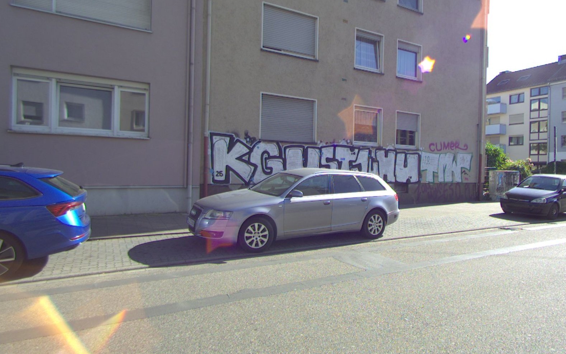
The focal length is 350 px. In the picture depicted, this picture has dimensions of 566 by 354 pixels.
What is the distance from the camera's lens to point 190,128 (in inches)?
399

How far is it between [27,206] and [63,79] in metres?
5.24

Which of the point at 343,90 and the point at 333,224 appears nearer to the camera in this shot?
the point at 333,224

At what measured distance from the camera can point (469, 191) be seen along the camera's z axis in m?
16.0

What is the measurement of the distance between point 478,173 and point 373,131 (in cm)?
641

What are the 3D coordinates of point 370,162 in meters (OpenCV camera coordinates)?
(3.37, -0.52, 13.28)

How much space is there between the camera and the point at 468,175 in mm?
15987

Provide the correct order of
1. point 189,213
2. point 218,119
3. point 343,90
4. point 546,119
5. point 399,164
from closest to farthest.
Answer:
point 189,213
point 218,119
point 343,90
point 399,164
point 546,119

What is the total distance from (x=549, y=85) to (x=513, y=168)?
34.4 meters

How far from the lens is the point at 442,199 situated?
15.0m

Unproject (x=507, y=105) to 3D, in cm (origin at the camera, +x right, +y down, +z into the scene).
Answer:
(3105, -950, 4648)

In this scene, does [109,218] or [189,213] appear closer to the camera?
[189,213]

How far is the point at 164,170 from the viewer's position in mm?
9950

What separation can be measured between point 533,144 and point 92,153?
2077 inches

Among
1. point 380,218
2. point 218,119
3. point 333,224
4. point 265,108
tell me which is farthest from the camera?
point 265,108

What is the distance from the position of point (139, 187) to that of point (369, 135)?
843 centimetres

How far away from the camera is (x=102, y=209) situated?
30.7ft

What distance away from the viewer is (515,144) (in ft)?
149

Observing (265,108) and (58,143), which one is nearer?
(58,143)

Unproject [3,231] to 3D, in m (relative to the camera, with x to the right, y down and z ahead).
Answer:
(-3.66, 0.68, 4.92)

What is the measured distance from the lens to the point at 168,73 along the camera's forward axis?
9.88m

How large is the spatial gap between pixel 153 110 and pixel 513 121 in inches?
1985

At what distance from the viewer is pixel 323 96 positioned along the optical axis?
1223 cm
